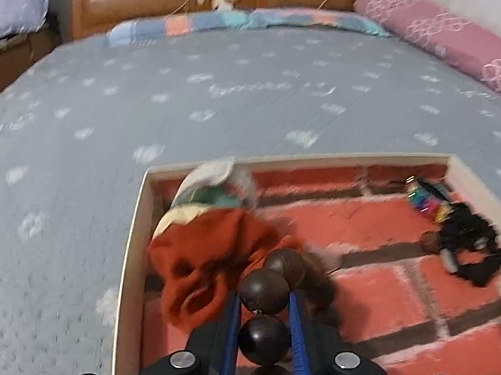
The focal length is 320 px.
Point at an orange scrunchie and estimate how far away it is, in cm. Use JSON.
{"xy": [202, 258], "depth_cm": 16.5}
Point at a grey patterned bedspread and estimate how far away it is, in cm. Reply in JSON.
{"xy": [23, 247], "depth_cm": 23.7}
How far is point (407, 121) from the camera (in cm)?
45.7
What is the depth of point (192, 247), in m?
0.166
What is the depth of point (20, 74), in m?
1.101
